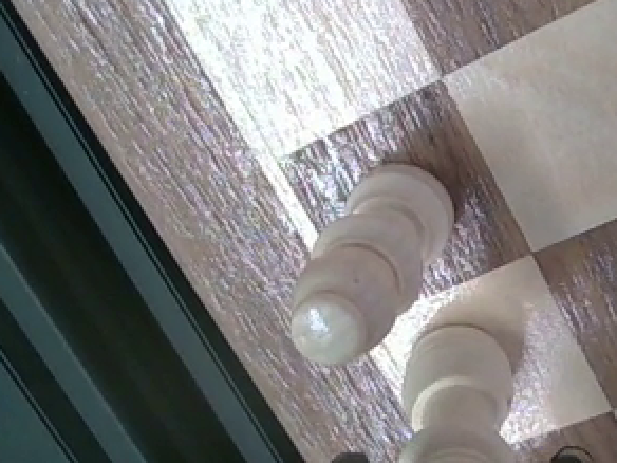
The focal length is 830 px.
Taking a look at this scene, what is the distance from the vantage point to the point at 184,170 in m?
0.139

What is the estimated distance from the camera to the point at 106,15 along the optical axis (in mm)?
134

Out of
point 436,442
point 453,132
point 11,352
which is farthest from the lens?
point 11,352

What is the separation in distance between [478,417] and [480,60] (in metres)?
0.050

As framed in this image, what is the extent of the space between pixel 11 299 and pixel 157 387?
0.125ft

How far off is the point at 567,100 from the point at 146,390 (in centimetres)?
12.9

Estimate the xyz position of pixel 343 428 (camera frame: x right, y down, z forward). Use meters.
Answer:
(0.006, 0.035, 0.149)

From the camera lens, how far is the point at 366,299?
9.4 cm

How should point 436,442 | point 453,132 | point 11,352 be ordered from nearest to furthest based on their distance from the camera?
1. point 436,442
2. point 453,132
3. point 11,352

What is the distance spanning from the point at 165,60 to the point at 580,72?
0.209ft

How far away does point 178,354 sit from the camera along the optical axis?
0.690 feet

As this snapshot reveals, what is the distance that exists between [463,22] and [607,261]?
42mm

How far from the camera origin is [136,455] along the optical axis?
0.663 feet

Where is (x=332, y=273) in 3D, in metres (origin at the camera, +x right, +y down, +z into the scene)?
(0.003, 0.005, 0.096)

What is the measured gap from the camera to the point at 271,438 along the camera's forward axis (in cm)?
21.2

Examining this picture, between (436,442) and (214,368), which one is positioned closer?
(436,442)

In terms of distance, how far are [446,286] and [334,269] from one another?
0.134 feet

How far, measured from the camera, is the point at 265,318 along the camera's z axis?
0.145m

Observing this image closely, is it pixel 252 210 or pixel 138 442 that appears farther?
pixel 138 442

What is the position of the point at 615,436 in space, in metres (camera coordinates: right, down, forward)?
(0.051, 0.034, 0.132)

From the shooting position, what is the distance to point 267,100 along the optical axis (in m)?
0.130

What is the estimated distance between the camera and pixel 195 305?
0.670 feet

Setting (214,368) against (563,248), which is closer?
(563,248)
